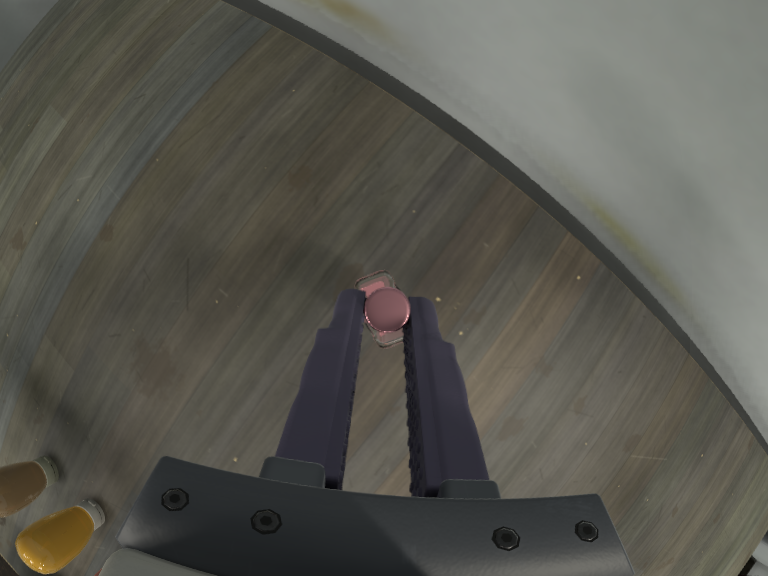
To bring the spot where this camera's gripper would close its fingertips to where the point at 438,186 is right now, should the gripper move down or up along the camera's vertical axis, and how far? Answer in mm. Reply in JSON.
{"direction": "up", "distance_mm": 86}

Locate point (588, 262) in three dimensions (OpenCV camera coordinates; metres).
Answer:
(0.167, -0.021, 0.290)

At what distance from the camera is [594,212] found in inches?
12.03

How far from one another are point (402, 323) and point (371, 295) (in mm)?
16

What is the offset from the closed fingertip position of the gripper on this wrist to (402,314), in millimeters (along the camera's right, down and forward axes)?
(7, 0, -20)

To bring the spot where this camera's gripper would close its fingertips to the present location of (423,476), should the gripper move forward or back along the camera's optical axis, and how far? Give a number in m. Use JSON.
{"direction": "back", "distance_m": 0.090}

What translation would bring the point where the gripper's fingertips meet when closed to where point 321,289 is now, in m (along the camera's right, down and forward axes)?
(-0.045, -0.009, 0.112)

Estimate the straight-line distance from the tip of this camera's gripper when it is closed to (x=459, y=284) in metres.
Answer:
0.129

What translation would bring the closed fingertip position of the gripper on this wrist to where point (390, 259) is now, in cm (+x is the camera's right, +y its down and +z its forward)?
(0.4, -3.0, 11.5)

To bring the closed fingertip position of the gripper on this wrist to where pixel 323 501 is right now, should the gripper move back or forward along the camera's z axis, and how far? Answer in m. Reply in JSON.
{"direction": "back", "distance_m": 0.113}

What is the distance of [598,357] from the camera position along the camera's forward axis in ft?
0.938

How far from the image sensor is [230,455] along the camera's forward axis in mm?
270

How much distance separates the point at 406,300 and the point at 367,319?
16 millimetres

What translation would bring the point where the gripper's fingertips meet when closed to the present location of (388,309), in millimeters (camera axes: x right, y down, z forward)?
(1, -2, -21)

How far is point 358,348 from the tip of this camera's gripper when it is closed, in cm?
3.9

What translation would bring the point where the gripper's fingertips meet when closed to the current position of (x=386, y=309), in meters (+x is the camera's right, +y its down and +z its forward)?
(0.000, -0.002, -0.021)

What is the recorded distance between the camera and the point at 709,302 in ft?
0.856

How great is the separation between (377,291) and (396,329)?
1.6 cm

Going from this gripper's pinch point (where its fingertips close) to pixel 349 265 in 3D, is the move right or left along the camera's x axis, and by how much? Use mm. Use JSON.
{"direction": "left", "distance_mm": 25}

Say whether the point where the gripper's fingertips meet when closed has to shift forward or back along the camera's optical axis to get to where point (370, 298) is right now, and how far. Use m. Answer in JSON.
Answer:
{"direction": "back", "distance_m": 0.021}
